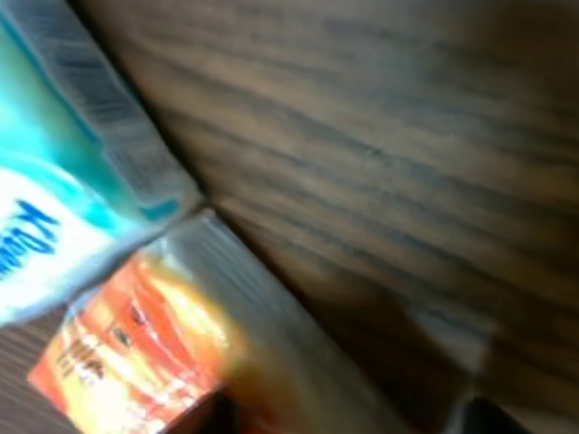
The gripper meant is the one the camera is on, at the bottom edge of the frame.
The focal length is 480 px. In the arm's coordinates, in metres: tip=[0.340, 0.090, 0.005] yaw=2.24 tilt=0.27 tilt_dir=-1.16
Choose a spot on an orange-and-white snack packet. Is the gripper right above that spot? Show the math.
Orange-and-white snack packet: pixel (191, 329)
Where the gripper would land: (351, 418)
Offset right in the image ≈ -0.029 m
Offset up in the image ≈ 0.019 m
Image right, in the arm's axes = (cos(yaw), sin(yaw)) = (cos(2.24), sin(2.24)) = (-0.620, 0.784)
Image up, in the arm's axes = (-sin(yaw), cos(yaw)) = (-0.784, -0.620)
Move = offset right * image right + offset up * image up = -0.029 * (-0.620, 0.784) + 0.019 * (-0.784, -0.620) = (0.003, -0.035) m
New position = tip + move = (0.340, 0.090) + (0.003, -0.035) = (0.343, 0.055) m
Length of the move = sqrt(0.003^2 + (-0.035)^2) = 0.035 m
Lined up (within 0.02 m)? 0.035 >= 0.02, so no
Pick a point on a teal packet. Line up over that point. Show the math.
Teal packet: pixel (38, 181)
Where the gripper would land: (351, 418)
Offset right in the image ≈ -0.050 m
Offset up in the image ≈ 0.048 m
Image right, in the arm's axes = (cos(yaw), sin(yaw)) = (cos(2.24), sin(2.24)) = (-0.620, 0.784)
Image up, in the arm's axes = (-sin(yaw), cos(yaw)) = (-0.784, -0.620)
Move = offset right * image right + offset up * image up = -0.050 * (-0.620, 0.784) + 0.048 * (-0.784, -0.620) = (-0.007, -0.069) m
New position = tip + move = (0.340, 0.090) + (-0.007, -0.069) = (0.333, 0.021) m
Length of the move = sqrt((-0.007)^2 + (-0.069)^2) = 0.069 m
Already lined up (within 0.02 m)? 0.069 >= 0.02, so no
